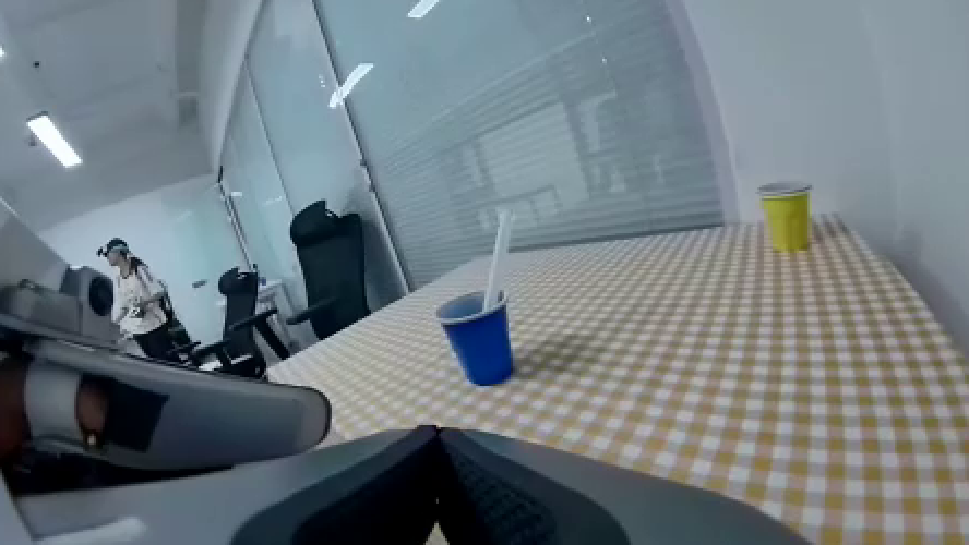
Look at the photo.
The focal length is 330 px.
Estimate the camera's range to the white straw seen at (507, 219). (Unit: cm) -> 31 cm
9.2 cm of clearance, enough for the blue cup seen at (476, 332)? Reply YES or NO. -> YES
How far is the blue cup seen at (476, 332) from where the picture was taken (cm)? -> 28 cm
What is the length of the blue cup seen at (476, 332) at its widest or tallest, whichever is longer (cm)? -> 9 cm
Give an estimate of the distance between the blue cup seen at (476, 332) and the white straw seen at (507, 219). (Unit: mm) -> 112 mm
